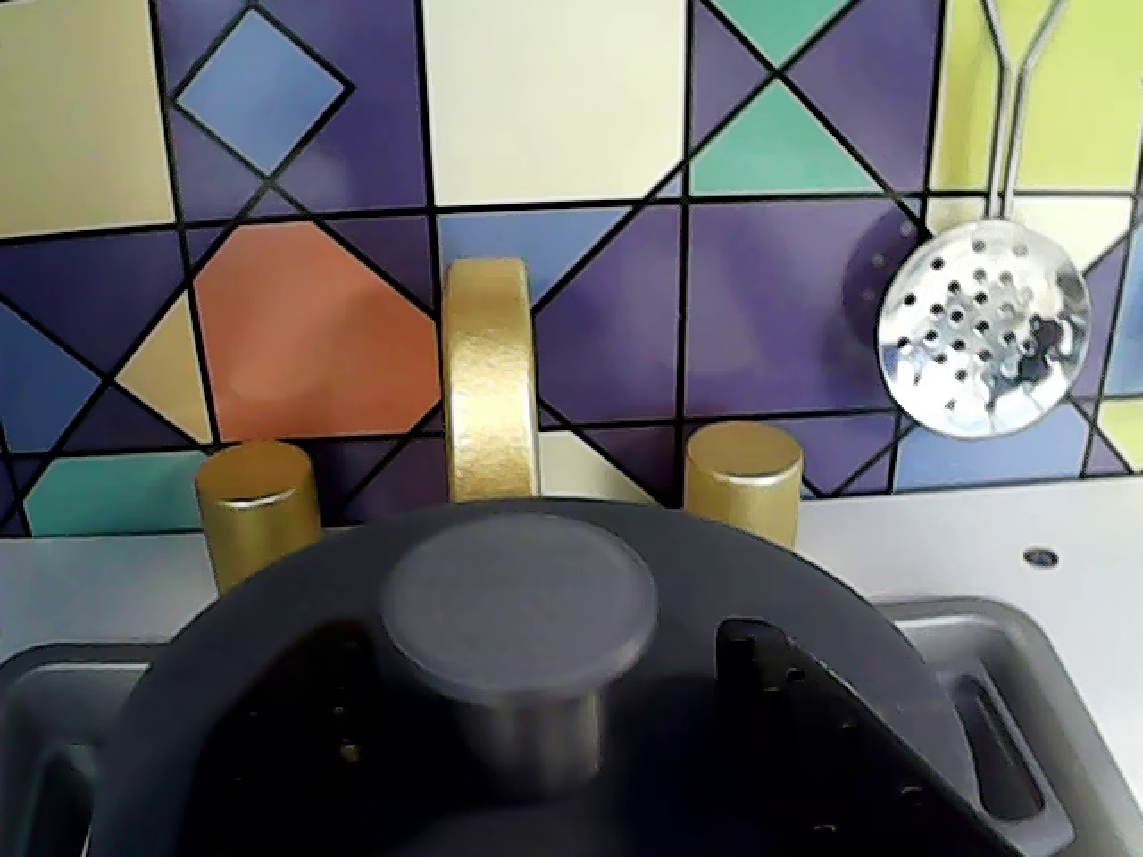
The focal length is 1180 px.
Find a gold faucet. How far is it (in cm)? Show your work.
Pixel: (492, 375)
Edges: (444, 380), (535, 376)
Span in pixels = sqrt((535 - 444)^2 + (380 - 376)^2) = 91 px
Physical span: about 1.6 cm
Distance = focal length * physical span / span in pixels = 1180 * 1.6 / 91 = 20.7 cm
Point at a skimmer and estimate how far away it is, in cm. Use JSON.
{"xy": [984, 338], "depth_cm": 27.0}
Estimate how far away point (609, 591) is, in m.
0.11
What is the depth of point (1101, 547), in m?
0.29
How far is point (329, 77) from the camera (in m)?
0.25
